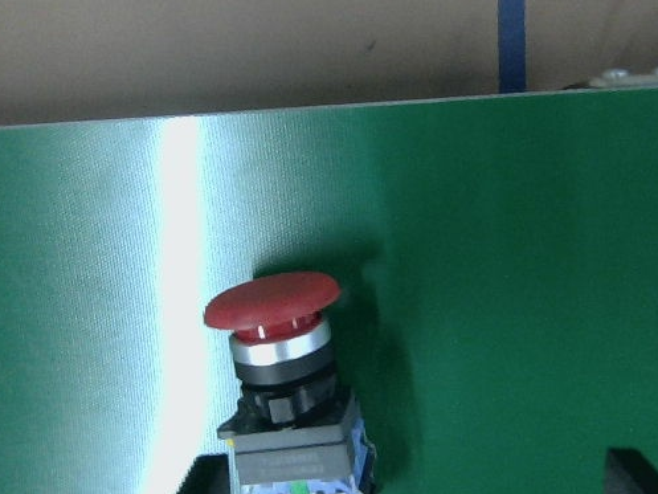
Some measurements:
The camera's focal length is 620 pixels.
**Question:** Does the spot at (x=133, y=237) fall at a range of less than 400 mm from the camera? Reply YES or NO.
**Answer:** YES.

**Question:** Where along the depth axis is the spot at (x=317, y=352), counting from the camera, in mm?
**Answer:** 169 mm.

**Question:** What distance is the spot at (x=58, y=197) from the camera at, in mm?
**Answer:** 205 mm.

